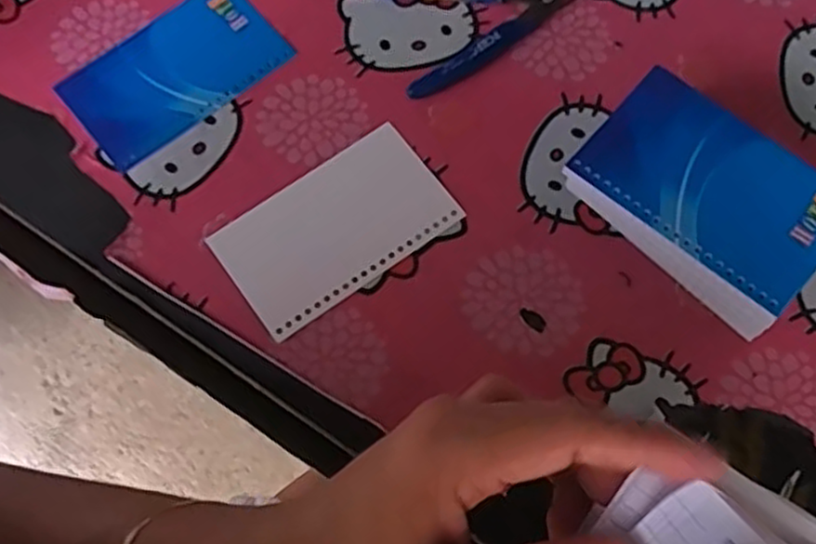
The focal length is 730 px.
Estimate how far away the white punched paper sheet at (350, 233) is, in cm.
42.1
